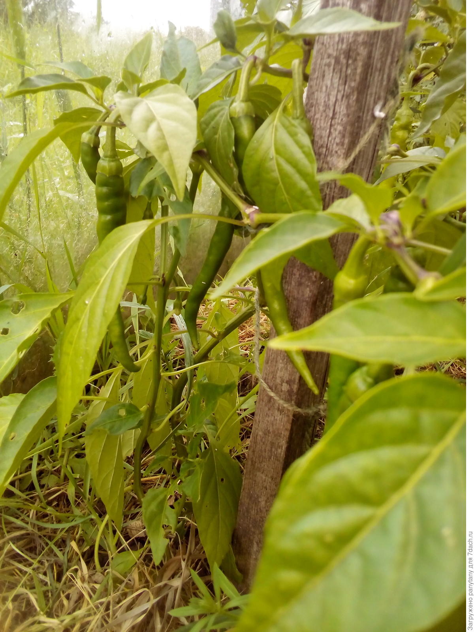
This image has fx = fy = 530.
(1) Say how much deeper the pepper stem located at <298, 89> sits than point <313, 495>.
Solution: 13.0 centimetres
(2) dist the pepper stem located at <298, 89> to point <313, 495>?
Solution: 22.4 centimetres
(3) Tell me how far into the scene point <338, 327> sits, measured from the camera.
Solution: 18.1 centimetres
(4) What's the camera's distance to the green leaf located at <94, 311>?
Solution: 28.8 centimetres
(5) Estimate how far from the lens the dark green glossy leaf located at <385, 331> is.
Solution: 18.3 centimetres
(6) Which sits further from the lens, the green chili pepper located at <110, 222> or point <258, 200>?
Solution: the green chili pepper located at <110, 222>
